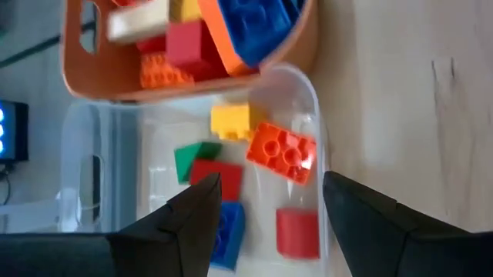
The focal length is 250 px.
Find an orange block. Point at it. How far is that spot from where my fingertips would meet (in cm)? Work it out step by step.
Where the fingertips would meet: pixel (272, 184), depth ~ 11.0 cm
Orange block: pixel (281, 152), depth ~ 17.1 cm
Forward = object depth - fingertip depth = 17.1 - 11.0 = 6.1 cm
Right of the fingertips ~ 1.2 cm
Down from the fingertips ~ -1.1 cm
Total distance = sqrt(forward**2 + right**2 + down**2) = sqrt(6.1**2 + 1.2**2 + (-1.1)**2) = 6.3 cm
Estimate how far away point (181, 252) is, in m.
0.06
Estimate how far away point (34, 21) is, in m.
2.26
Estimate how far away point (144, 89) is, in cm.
24.5
